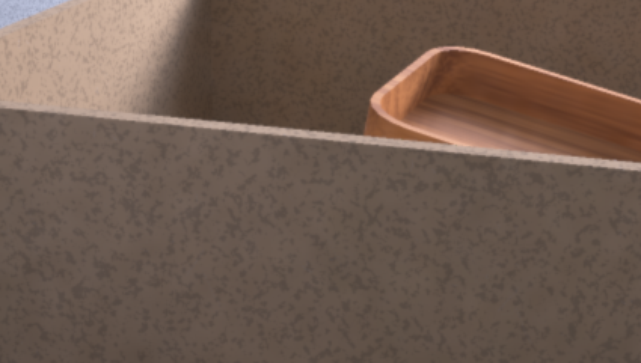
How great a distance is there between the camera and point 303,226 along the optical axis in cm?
45.7

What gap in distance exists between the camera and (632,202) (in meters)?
0.422

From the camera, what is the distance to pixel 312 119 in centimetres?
86.3

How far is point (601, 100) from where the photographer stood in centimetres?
60.5

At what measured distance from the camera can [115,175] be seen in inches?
18.49

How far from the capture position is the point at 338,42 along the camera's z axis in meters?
0.841

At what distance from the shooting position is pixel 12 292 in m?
0.498

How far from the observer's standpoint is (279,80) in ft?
2.823

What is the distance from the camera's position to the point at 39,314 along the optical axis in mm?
498
